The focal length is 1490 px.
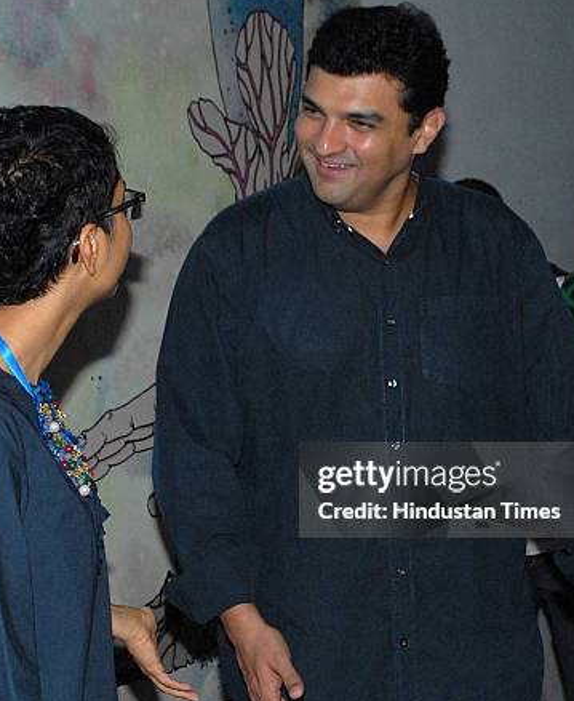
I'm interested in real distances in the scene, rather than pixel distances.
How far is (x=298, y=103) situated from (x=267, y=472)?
5.38ft

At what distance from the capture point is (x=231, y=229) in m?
2.27

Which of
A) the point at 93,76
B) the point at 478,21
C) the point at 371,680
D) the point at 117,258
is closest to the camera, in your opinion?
the point at 117,258

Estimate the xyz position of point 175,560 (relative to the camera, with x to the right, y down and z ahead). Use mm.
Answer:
(-256, 480, 3417)

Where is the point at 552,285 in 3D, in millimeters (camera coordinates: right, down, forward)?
(418, -102, 2347)

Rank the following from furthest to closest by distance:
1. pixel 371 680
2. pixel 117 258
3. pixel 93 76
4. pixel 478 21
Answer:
pixel 478 21 → pixel 93 76 → pixel 371 680 → pixel 117 258

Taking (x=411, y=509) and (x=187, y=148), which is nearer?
(x=411, y=509)

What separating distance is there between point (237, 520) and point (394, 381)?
1.03 feet

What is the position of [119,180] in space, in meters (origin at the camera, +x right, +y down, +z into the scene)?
(-0.21, -0.21, 1.85)

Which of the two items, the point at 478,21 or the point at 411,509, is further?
the point at 478,21

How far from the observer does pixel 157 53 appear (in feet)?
10.6

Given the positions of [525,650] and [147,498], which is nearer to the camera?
[525,650]

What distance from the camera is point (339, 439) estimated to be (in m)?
2.20

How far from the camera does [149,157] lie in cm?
325

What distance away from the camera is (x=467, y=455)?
89.0 inches

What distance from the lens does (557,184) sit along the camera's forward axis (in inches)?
195

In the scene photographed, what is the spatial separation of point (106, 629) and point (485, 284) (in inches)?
33.3

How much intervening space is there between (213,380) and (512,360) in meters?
0.47

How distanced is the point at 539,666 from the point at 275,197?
2.76 ft

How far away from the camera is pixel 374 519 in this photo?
225 cm

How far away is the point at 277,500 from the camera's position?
7.30ft

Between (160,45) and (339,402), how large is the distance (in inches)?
52.7

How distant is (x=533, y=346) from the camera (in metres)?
2.34
